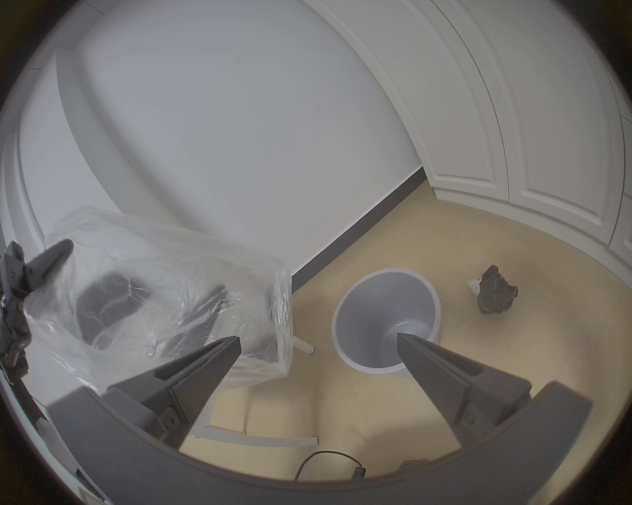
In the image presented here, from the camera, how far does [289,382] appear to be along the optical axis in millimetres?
572

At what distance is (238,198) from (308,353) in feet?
2.449

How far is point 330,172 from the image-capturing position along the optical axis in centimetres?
78.2

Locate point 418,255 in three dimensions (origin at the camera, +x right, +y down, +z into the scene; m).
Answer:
(0.416, 0.007, 0.625)

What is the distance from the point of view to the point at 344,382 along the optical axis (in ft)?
1.501

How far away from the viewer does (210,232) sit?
29.36 inches

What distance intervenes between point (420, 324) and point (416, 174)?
0.895m

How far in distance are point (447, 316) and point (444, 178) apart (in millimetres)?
588

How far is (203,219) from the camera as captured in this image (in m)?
0.713

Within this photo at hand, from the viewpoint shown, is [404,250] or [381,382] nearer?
[381,382]

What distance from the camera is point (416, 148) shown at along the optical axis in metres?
0.616

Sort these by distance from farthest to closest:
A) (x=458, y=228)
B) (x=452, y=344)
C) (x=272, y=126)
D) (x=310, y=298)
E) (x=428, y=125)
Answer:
(x=310, y=298) → (x=272, y=126) → (x=458, y=228) → (x=428, y=125) → (x=452, y=344)

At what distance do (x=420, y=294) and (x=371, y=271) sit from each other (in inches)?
15.81

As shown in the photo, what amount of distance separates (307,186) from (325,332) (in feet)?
2.170

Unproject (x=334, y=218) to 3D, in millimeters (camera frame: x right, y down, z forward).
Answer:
(100, -188, 886)

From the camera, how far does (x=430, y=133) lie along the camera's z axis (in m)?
0.495

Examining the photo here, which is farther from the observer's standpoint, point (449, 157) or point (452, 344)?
point (449, 157)

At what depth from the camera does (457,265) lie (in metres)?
0.481

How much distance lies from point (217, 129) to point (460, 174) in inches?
40.64

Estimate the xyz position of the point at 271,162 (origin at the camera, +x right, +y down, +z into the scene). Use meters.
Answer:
(-0.201, -0.413, 0.697)

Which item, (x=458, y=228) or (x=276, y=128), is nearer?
(x=458, y=228)

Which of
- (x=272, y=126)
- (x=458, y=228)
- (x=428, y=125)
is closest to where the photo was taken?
(x=428, y=125)

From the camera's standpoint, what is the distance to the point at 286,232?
0.852m
